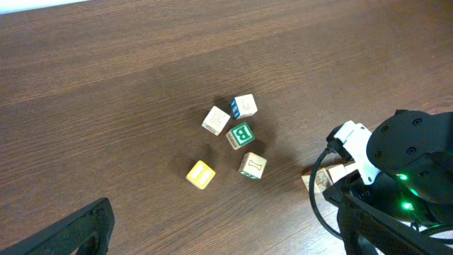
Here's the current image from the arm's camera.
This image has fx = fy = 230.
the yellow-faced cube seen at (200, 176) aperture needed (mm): 30
